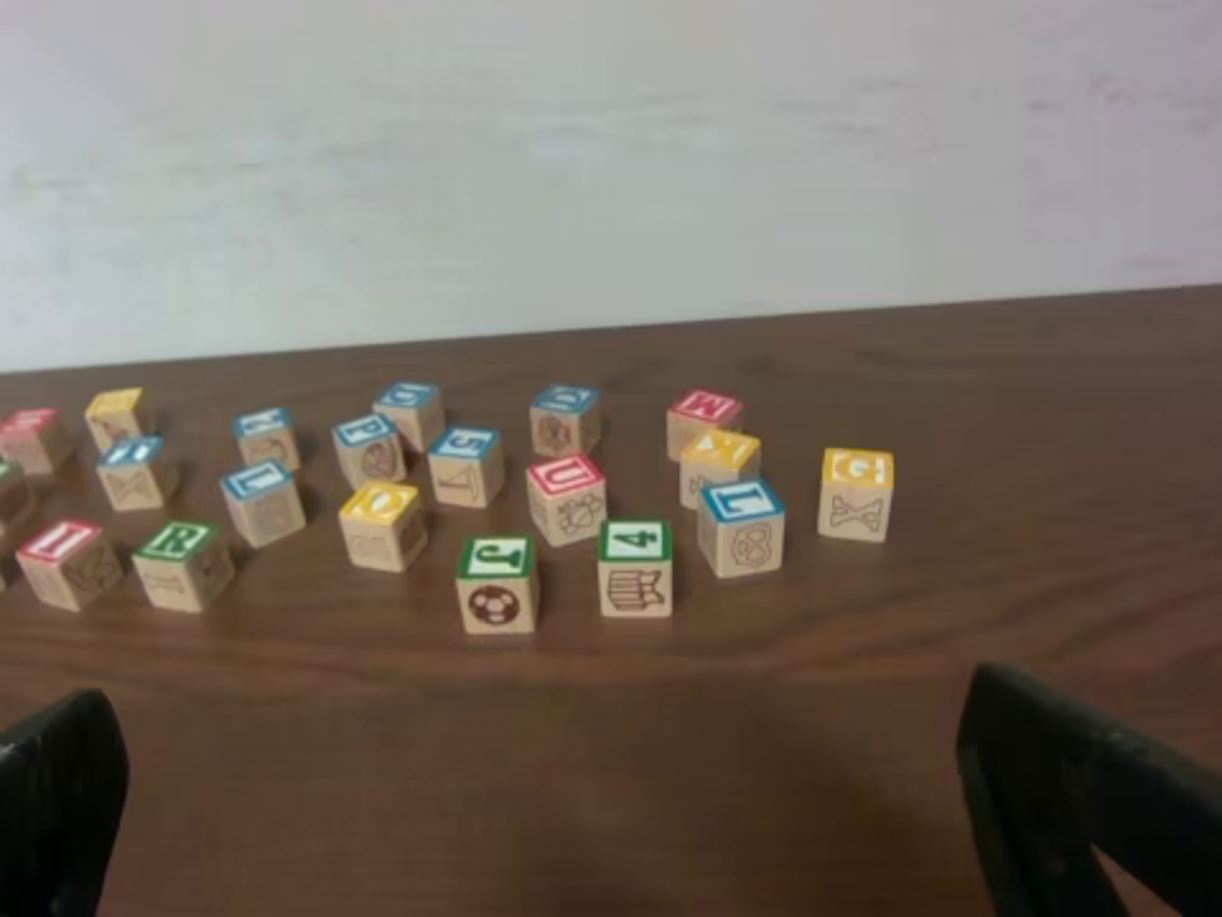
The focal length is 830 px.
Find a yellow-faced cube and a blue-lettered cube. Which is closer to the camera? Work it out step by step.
Yellow-faced cube: pixel (854, 495), depth ≈ 37.0 cm
Blue-lettered cube: pixel (464, 457), depth ≈ 42.0 cm
Comparison: 37.0 < 42.0
Closer: yellow-faced cube
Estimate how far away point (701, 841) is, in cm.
26.2
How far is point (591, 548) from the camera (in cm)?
39.6
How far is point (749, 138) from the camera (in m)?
0.543
